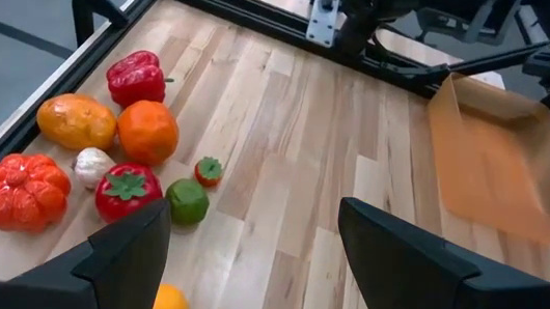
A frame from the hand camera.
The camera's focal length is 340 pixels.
If the robot clears objects from right to left in the image, which does it pick first, the orange pumpkin or the red pepper @ (x=136, y=77)? Return JSON.
Answer:
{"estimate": "the red pepper"}
If the gripper ignored the item closer to the image's top edge, which of the red pepper @ (x=136, y=77) or the orange pumpkin would it pick? Return JSON.
Answer:
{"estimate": "the orange pumpkin"}
A curtain drawn across the picture starting from the left side would cover which first, the red pepper @ (x=136, y=77) or the orange pumpkin? Return JSON.
Answer:
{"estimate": "the orange pumpkin"}
